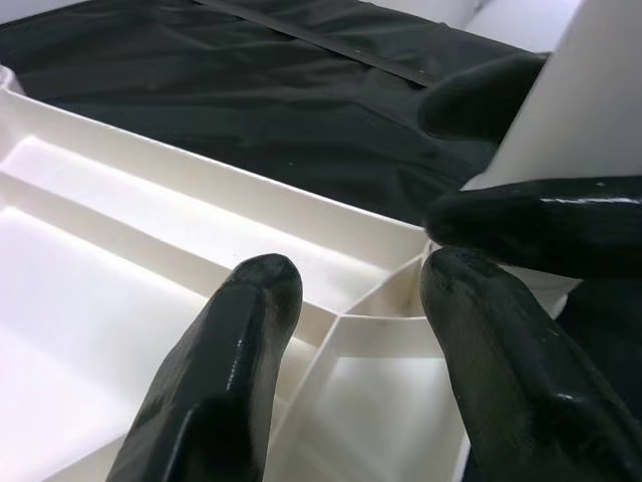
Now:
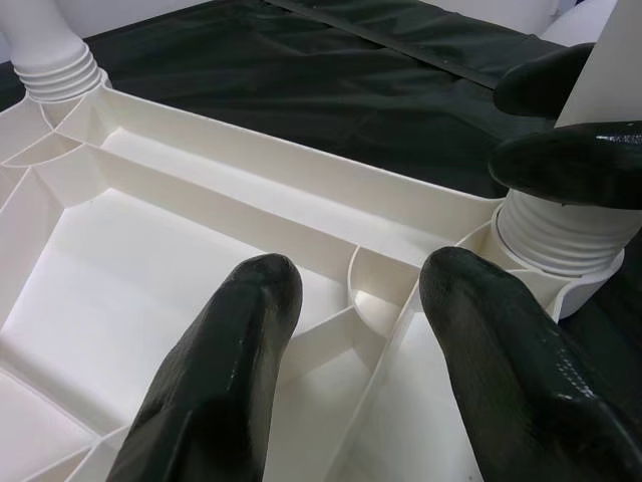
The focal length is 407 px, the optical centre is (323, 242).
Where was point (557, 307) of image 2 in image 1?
hidden
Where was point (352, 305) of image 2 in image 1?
hidden
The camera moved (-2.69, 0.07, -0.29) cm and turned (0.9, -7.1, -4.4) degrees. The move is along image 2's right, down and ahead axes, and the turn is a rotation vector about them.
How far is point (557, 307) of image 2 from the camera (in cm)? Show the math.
Match in image 1: hidden, so can't triangulate
Estimated depth ≈ 17.0 cm
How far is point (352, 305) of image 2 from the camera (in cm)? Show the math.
Match in image 1: hidden, so can't triangulate
Estimated depth ≈ 17.8 cm
